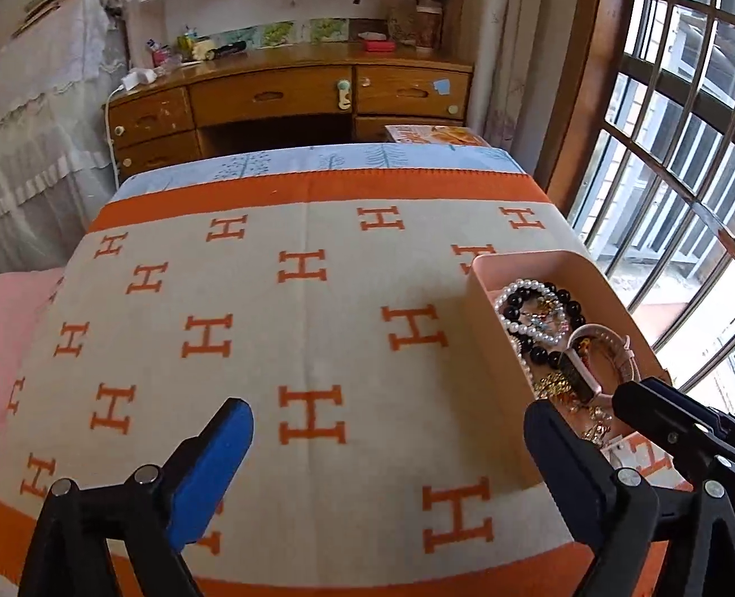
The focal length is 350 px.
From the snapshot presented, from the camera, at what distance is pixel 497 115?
2.943ft

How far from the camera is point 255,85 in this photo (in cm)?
82.9

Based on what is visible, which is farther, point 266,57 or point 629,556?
point 266,57

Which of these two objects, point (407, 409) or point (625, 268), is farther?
point (625, 268)

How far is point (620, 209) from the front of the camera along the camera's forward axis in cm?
78.7

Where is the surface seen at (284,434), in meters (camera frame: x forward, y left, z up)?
(0.219, 0.057, -0.091)

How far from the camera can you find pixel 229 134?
979 millimetres

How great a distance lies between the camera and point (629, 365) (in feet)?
0.669

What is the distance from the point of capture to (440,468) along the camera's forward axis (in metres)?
0.203

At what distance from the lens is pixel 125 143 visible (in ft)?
2.843

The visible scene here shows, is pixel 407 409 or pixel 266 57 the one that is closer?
pixel 407 409

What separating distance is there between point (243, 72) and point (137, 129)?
1.328 ft

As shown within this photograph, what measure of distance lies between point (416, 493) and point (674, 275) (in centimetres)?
184.0

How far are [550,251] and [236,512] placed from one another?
0.323 m

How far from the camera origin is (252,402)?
23.4 cm

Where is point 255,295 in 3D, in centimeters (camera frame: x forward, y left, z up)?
(30.1, 10.0, 0.3)

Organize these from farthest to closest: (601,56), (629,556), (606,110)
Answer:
(606,110)
(601,56)
(629,556)

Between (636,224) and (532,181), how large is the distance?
371 mm

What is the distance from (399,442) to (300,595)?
0.123 meters

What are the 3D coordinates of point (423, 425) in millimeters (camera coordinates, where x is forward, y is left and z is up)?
(224, -38, -87)

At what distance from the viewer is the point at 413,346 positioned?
26.7 cm

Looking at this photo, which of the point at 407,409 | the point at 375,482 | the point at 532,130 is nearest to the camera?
the point at 375,482

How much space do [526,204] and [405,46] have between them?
0.976 m
